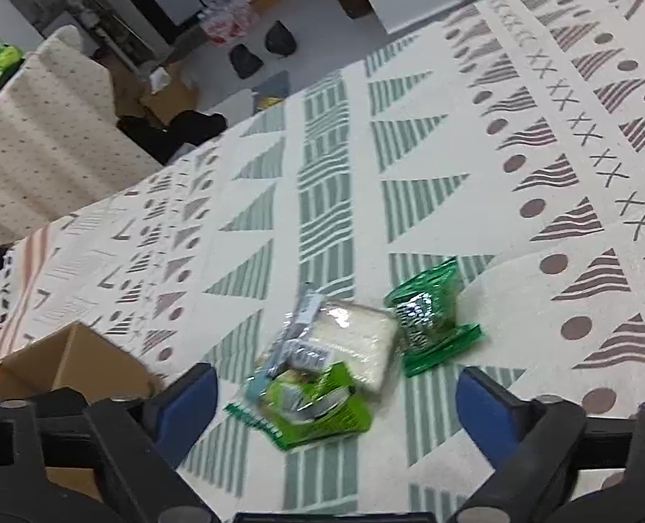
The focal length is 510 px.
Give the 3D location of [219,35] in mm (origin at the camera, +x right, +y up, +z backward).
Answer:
(-532, 1150, -2390)

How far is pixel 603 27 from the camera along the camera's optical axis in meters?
0.357

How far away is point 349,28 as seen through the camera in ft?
5.771

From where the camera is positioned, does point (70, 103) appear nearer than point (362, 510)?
No

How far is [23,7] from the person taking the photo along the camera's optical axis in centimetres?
233.6

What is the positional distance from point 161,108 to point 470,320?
6.567ft

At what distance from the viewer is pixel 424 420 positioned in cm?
26.8

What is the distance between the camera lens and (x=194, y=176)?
0.630m

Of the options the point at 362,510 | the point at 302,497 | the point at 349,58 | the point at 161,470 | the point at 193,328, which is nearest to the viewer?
the point at 161,470

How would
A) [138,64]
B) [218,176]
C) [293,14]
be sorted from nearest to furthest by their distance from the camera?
[218,176]
[293,14]
[138,64]

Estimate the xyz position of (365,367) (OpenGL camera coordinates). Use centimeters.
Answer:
(2.4, -6.0, -28.4)

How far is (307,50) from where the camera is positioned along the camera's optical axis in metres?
1.834

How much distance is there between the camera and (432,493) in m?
0.236

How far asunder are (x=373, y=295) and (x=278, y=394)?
9.6cm

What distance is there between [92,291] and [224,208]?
233 millimetres

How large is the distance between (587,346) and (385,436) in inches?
4.77

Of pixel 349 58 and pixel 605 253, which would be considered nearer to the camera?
pixel 605 253

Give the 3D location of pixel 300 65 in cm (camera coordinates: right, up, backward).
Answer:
(-8.3, 72.2, -178.1)

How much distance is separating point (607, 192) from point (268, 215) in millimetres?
303

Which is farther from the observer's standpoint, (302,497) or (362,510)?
(302,497)

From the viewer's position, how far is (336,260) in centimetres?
38.9

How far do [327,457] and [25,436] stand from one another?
235 millimetres

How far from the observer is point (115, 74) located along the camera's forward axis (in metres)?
2.114
